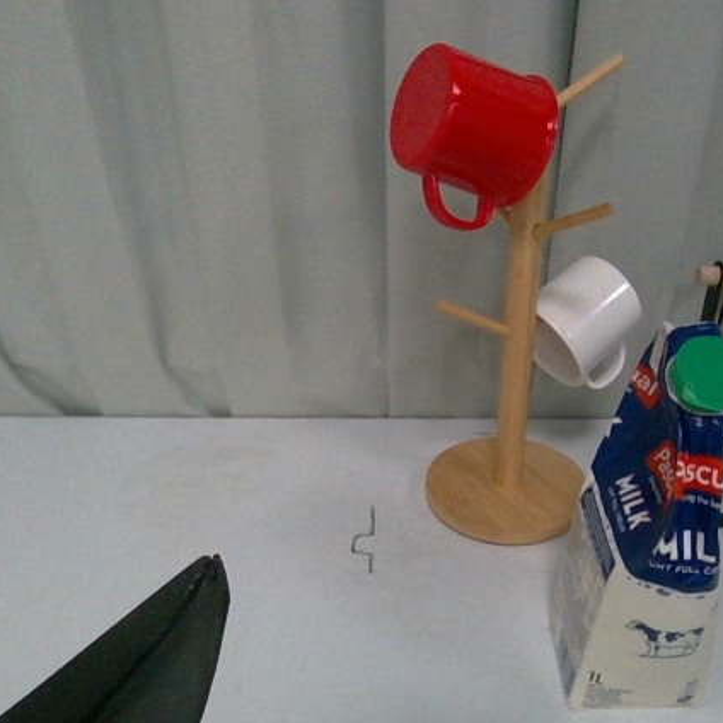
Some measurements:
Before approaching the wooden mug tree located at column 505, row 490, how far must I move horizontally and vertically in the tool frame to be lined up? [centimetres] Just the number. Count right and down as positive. 4.7, 23.0
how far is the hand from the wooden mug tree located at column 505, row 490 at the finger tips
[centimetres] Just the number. 41.1
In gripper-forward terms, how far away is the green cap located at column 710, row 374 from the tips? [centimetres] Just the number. 16.2
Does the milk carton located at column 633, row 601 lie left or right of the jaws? right
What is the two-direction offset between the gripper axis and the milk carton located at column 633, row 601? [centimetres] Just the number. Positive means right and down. 8.2, 15.2
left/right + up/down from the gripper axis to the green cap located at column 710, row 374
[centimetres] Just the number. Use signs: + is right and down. 10.1, 4.8
